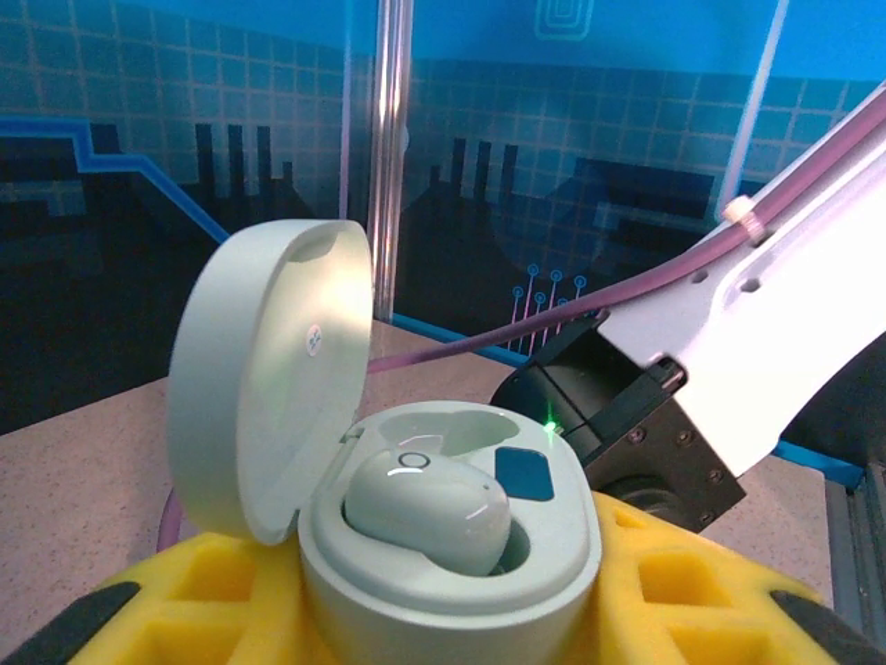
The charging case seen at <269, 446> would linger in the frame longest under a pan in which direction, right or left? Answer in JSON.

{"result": "left"}

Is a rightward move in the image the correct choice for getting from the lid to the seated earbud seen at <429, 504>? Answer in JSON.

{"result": "yes"}

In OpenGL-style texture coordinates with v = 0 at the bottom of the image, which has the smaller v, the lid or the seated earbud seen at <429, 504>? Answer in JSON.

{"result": "the seated earbud"}

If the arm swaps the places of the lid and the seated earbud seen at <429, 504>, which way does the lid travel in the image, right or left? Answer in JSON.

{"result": "right"}

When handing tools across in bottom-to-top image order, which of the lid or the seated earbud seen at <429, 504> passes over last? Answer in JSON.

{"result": "the lid"}

